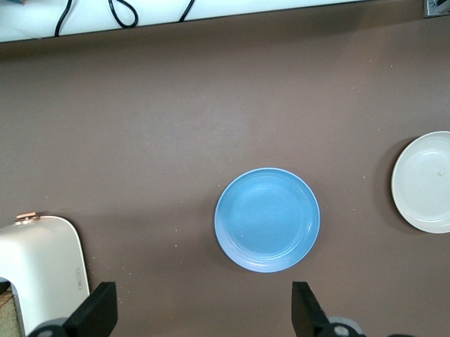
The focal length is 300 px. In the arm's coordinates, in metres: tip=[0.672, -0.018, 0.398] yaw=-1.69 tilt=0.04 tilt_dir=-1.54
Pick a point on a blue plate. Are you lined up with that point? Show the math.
Blue plate: pixel (266, 214)
Spot straight below the gripper: (211, 190)
Offset right in the image: about 0.104 m
Offset up in the image: about -0.046 m
Image right, in the arm's axes = (cos(yaw), sin(yaw)) = (cos(-1.69), sin(-1.69)) = (-0.119, -0.993)
Image up, in the arm's axes = (-sin(yaw), cos(yaw)) = (0.993, -0.119)
Move = offset right * image right + offset up * image up = 0.104 * (-0.119, -0.993) + (-0.046) * (0.993, -0.119) = (-0.058, -0.098) m
Goal = tip + move = (0.672, -0.018) + (-0.058, -0.098) = (0.614, -0.116) m
Distance to move = sqrt((-0.058)^2 + (-0.098)^2) = 0.114 m
Lined up (within 0.02 m)? 0.114 >= 0.02, so no
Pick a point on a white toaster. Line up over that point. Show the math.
White toaster: pixel (34, 254)
Spot straight below the gripper: (211, 190)
Offset right in the image: about -0.251 m
Offset up in the image: about -0.065 m
Image right, in the arm's axes = (cos(yaw), sin(yaw)) = (cos(-1.69), sin(-1.69)) = (-0.119, -0.993)
Image up, in the arm's axes = (-sin(yaw), cos(yaw)) = (0.993, -0.119)
Move = offset right * image right + offset up * image up = -0.251 * (-0.119, -0.993) + (-0.065) * (0.993, -0.119) = (-0.035, 0.257) m
Goal = tip + move = (0.672, -0.018) + (-0.035, 0.257) = (0.637, 0.239) m
Distance to move = sqrt((-0.035)^2 + 0.257^2) = 0.259 m
Lined up before the move (within 0.02 m)? 0.259 >= 0.02, so no
